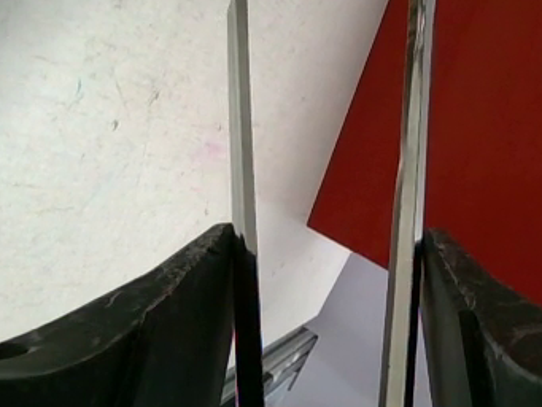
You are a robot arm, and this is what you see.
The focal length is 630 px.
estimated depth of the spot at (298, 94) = 14.8 inches
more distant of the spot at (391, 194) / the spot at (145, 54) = The spot at (391, 194)
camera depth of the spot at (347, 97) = 18.4 inches
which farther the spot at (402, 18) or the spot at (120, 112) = The spot at (402, 18)
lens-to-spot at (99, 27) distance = 7.7 inches
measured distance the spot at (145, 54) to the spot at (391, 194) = 12.0 inches
